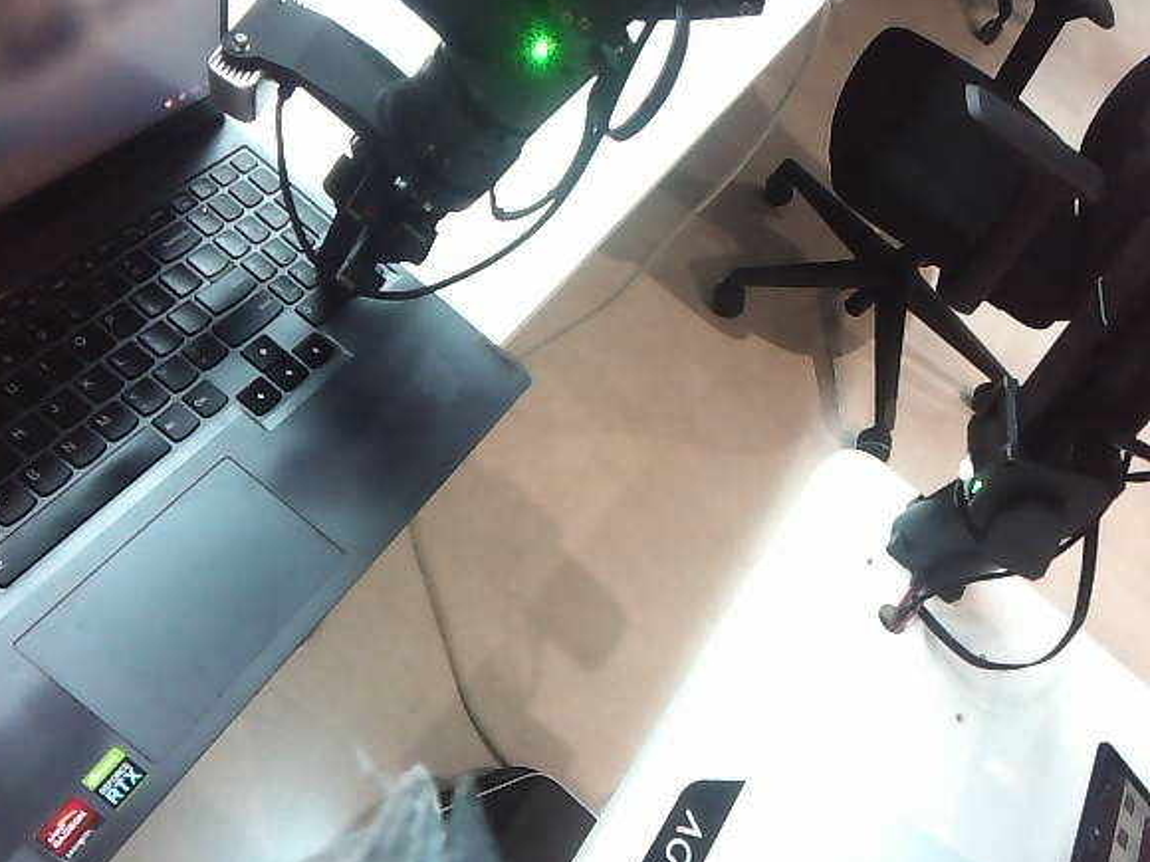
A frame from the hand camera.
how long the large smooth touchpad in real life
(Unit: m)
I'd put the large smooth touchpad at 0.118m.
how wide the large smooth touchpad is in m?
Close to 0.077m.
Which is farther out, the large smooth touchpad or the keypad?
The keypad.
From this vantage point, how far off is the black office chair in m?
Approximately 1.451m.
